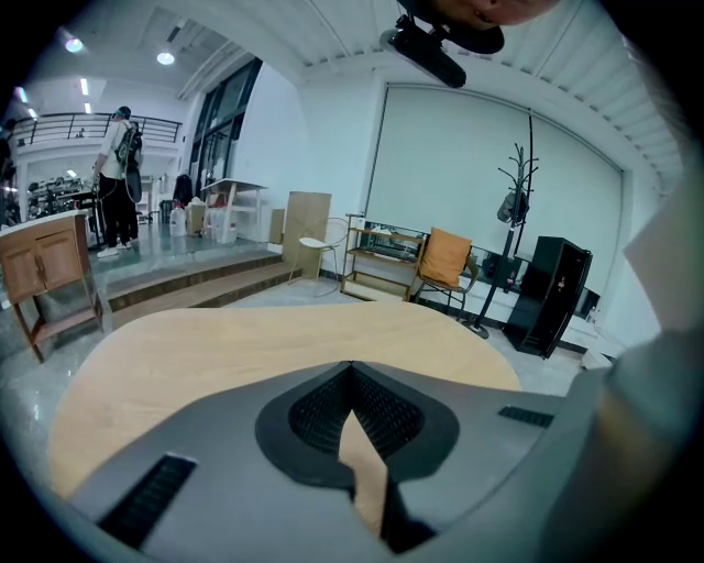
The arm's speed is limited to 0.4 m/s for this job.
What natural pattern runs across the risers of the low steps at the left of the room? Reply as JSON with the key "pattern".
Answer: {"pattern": "wood grain"}
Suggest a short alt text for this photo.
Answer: Fisheye view across a bright, white-walled room
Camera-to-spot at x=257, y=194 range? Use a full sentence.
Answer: From the viewpoint of this photo, the spot at x=257, y=194 is 5.9 feet away.
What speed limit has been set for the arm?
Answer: The arm's speed limit is 0.4 m/s.
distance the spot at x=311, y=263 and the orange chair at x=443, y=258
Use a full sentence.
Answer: A straight line from the spot at x=311, y=263 to the orange chair at x=443, y=258 would be 4.7 feet long.
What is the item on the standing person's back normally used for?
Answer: It is used for carrying belongings on the shoulders.
